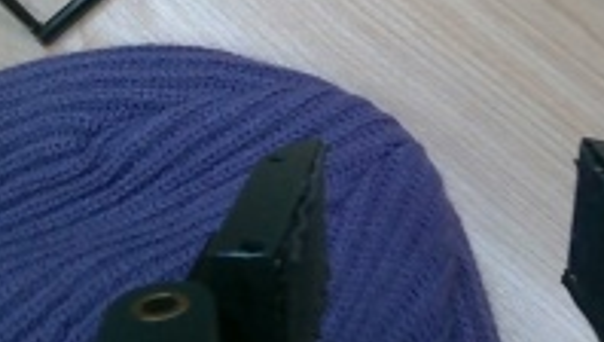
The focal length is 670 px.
- Find the distance between the spot at 355,227 and the camera. Tell me briefly.
- 16.5 cm from the camera.
- Which has the lower depth value, the spot at 151,322 or the spot at 7,129? Tell me briefly.
- The spot at 151,322 is closest.
- Work out how far the spot at 324,13 is from the camera's viewpoint. Tell me briefly.
- Estimated at 19.8 cm.
- Could you work out the distance between the spot at 526,221 and the spot at 334,19? Tell me briefly.
- Roughly 8.1 cm.
- please estimate depth for the spot at 205,68
Tell me briefly.
- About 18.6 cm.
- Is the spot at 526,221 less than 11 cm out from the lens? (yes/no)
- no
